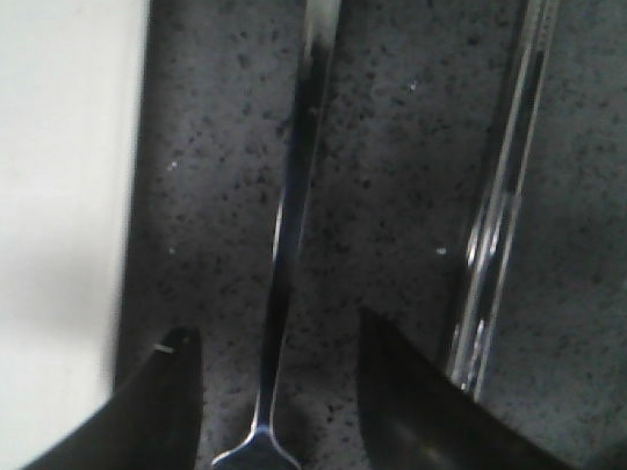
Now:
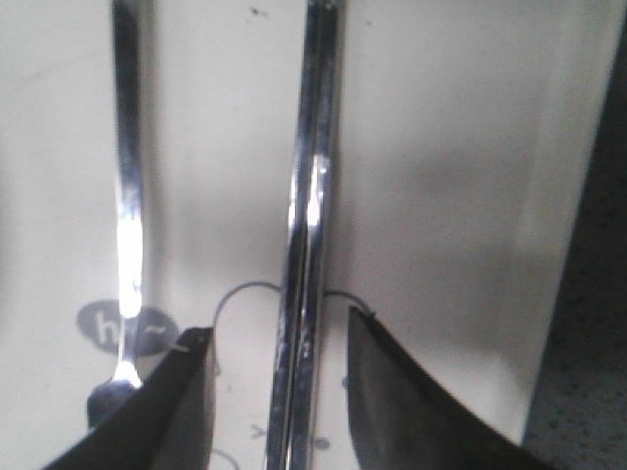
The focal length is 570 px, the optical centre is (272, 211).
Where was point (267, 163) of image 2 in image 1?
out of view
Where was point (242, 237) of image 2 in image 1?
out of view
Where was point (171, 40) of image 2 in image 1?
out of view
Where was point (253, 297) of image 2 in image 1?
out of view
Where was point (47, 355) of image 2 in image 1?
out of view
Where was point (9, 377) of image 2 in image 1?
out of view
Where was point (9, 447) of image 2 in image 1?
out of view
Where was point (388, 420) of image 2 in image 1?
on the gripper
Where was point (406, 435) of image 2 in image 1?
on the gripper
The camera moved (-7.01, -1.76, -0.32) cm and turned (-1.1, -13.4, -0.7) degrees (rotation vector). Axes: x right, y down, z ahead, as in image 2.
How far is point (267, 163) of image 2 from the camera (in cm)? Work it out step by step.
Match in image 1: out of view, so can't triangulate
Depth by eye ≈ 15.5 cm
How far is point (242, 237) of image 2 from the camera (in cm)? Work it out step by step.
Match in image 1: out of view, so can't triangulate
Depth by eye ≈ 16.1 cm
